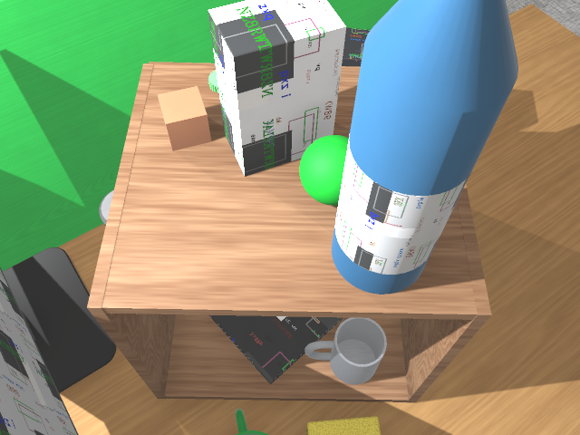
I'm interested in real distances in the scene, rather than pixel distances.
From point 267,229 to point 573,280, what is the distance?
57.5cm

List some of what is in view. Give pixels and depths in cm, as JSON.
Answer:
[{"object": "cube", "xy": [185, 118], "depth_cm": 53.4}, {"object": "ball", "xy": [324, 169], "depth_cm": 48.1}, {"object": "box", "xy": [276, 77], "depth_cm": 45.3}]

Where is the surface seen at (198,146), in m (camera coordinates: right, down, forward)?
(-0.097, -0.075, 0.569)

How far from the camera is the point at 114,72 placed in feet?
3.364

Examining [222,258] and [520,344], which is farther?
[520,344]

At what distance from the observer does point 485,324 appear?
801mm

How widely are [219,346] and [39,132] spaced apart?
0.570m

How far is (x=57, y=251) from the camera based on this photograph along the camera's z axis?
2.774ft

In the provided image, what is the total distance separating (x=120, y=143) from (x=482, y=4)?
1020mm

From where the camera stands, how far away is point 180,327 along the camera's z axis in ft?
2.557

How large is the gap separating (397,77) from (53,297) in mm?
687

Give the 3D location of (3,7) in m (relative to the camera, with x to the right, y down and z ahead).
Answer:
(-0.434, -0.318, 0.820)

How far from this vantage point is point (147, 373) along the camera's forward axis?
638mm

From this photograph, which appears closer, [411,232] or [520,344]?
[411,232]

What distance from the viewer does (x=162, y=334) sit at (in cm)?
70.7

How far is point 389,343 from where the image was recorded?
770 mm

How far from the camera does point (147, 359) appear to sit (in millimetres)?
631

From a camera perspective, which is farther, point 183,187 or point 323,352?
point 323,352
